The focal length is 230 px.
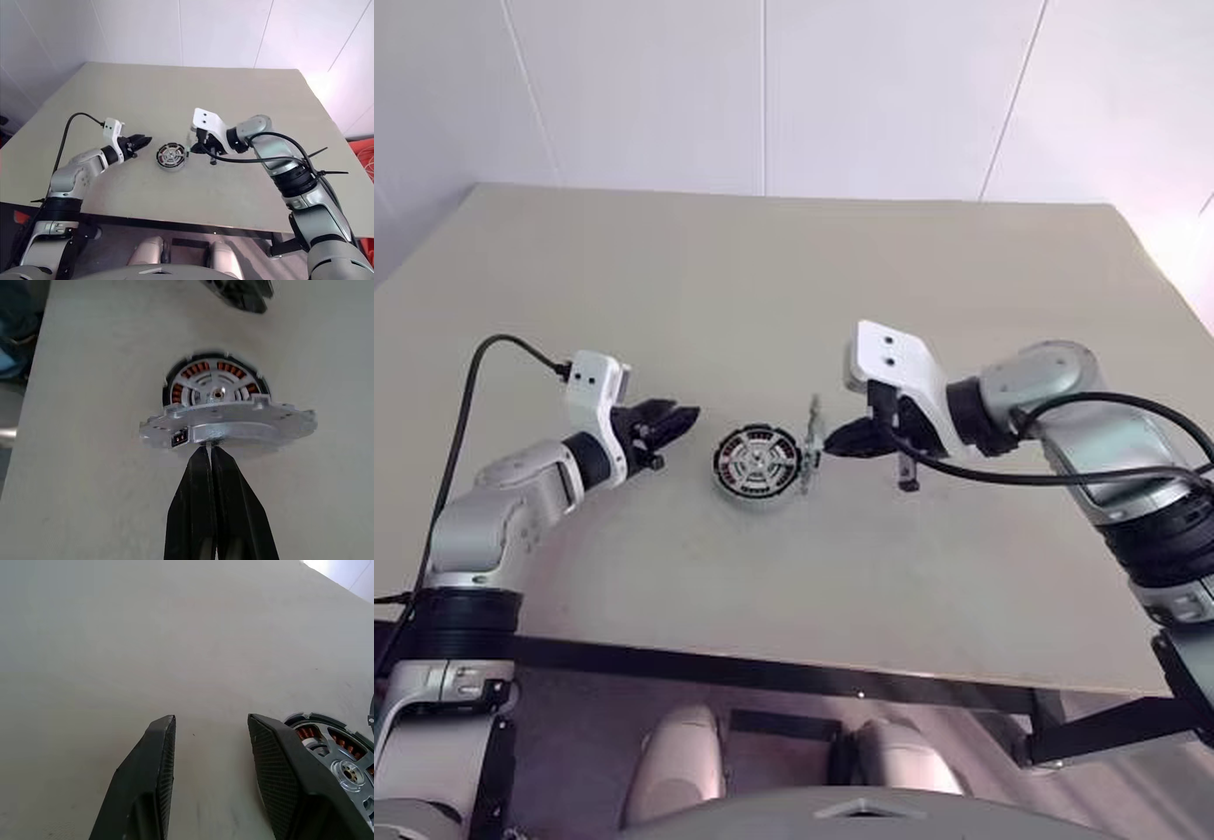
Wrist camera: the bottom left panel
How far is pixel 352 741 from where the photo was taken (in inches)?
5.44

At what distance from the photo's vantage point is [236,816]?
0.320 ft

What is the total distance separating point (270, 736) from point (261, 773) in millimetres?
17

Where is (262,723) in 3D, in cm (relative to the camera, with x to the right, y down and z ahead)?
(2.8, 0.8, 8.6)

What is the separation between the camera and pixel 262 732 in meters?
0.08

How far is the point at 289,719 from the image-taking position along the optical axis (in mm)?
155

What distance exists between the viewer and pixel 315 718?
6.00 inches

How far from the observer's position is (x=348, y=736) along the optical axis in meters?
0.14

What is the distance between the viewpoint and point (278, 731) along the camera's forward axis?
7.4 centimetres

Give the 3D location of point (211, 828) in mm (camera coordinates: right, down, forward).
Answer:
(10, 53, 94)

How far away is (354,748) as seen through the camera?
5.40 inches

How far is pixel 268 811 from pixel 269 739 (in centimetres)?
2.5

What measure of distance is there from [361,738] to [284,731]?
0.10 m

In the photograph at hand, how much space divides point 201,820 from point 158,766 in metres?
0.04

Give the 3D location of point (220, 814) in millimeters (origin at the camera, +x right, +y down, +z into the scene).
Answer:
(14, 48, 97)

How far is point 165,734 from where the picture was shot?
0.08 meters
